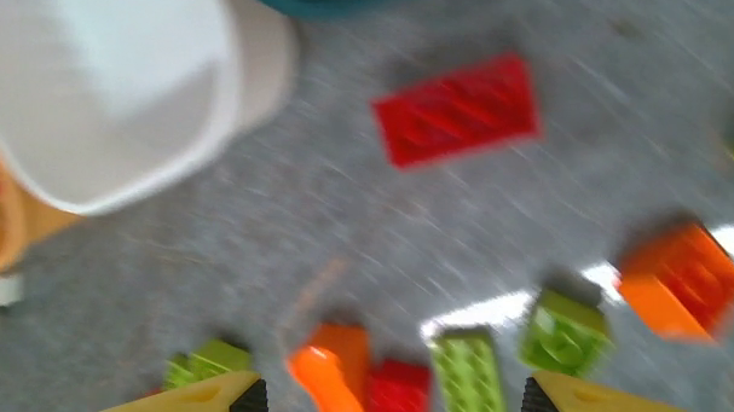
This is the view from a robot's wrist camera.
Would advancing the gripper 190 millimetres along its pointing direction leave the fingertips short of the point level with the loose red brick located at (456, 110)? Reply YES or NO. NO
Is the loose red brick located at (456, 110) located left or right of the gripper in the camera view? Right
